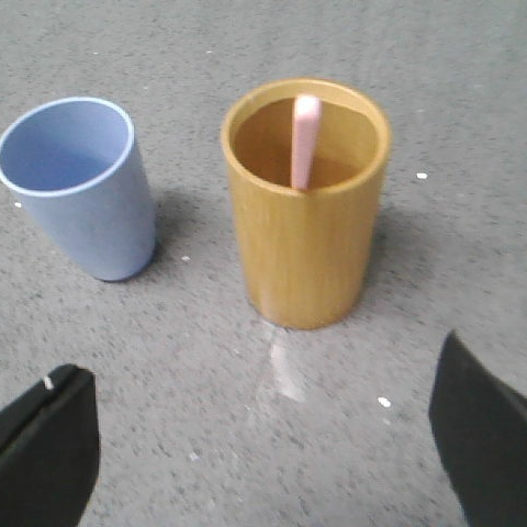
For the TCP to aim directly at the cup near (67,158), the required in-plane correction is 123 millimetres left and 4 millimetres up.
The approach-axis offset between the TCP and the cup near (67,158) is 250 millimetres.
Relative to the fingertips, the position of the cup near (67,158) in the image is higher.
